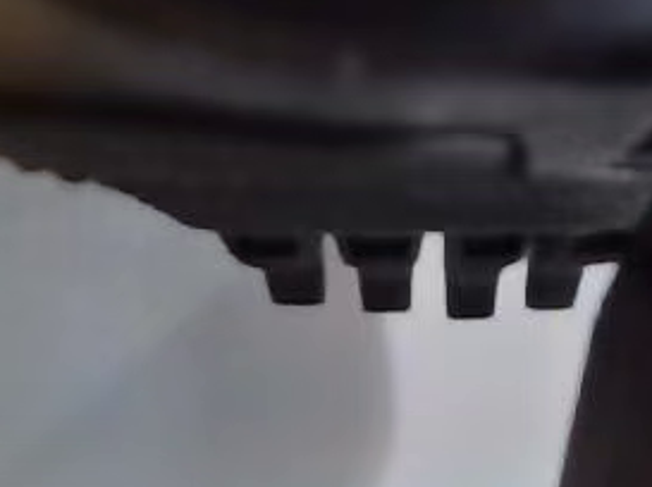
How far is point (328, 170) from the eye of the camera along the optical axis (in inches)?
2.41

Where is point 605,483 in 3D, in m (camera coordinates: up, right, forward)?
(-0.021, 0.024, 0.057)

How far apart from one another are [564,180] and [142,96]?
0.109 feet

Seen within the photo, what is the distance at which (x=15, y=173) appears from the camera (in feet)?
0.598

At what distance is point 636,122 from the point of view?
0.168 ft

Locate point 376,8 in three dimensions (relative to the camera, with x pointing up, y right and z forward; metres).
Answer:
(0.015, 0.003, 0.048)

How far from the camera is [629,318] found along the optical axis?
5.8cm

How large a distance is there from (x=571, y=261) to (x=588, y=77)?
1.64 inches

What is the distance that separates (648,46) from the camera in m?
0.046

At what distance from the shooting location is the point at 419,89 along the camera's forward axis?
0.051 m

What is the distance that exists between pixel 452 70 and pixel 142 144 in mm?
25

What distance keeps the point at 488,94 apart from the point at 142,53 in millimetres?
24

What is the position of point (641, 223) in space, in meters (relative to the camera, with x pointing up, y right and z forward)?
(0.002, 0.028, 0.060)

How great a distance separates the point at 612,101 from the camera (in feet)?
0.163

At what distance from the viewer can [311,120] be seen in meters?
0.055

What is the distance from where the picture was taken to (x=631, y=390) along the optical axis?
5.6 cm
